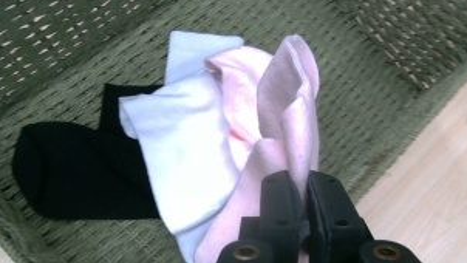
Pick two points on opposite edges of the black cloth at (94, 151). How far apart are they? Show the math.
Actual span ≈ 9.3 cm
Endpoints: (16, 151), (139, 151)
Span in pixels = 139 - 16 = 123 px
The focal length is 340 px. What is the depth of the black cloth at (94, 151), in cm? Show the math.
Distance = focal length · actual span / span in pixels = 340 · 9.3 / 123 = 25.7 cm
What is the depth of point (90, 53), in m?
0.307
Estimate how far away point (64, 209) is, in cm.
27.3
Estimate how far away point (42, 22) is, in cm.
25.4
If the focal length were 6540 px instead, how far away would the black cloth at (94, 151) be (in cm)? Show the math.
Distance = focal length · actual span / span in pixels = 6540 · 9.3 / 123 = 494.5 cm
